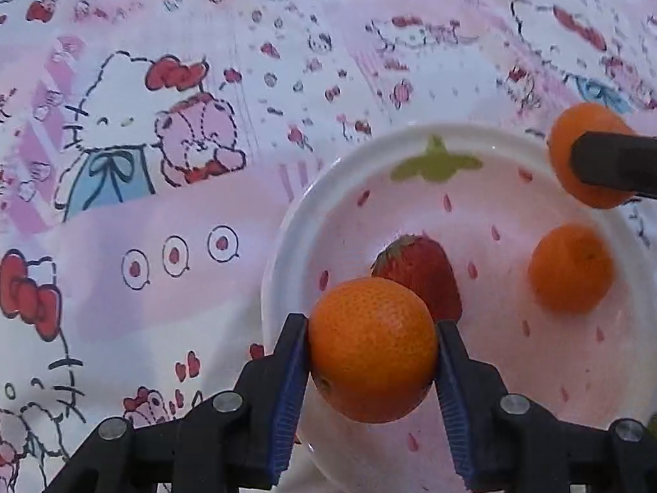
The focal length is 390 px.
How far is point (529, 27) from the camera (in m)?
0.273
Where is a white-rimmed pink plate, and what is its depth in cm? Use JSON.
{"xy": [482, 190], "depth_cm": 20.8}
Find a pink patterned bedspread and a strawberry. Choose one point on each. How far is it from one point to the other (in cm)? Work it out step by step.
Pink patterned bedspread: at (119, 132), depth ≈ 17.7 cm
Strawberry: at (415, 261), depth ≈ 16.0 cm
Difference across the image ≈ 16.7 cm
Depth difference = 17.7 − 16.0 = 1.7 cm
Total distance = √(difference across the image² + depth difference²) = √(16.7² + 1.7²) = 16.8 cm
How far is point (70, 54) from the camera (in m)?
0.195
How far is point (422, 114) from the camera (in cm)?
21.1
